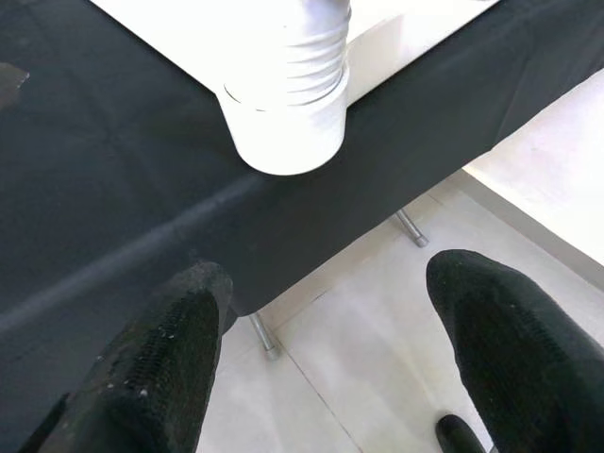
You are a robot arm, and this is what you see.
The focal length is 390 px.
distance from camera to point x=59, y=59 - 33 cm
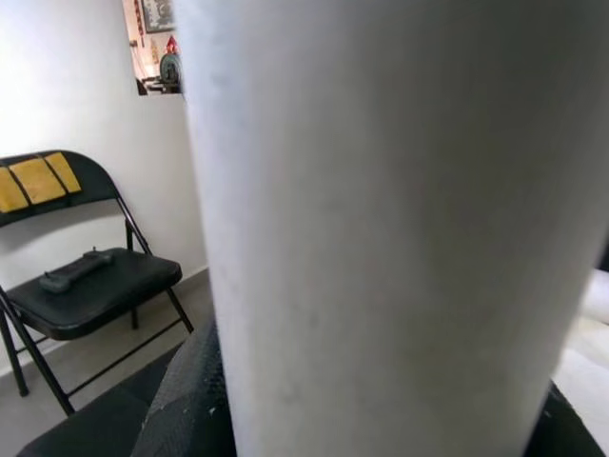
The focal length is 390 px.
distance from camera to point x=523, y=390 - 6 cm
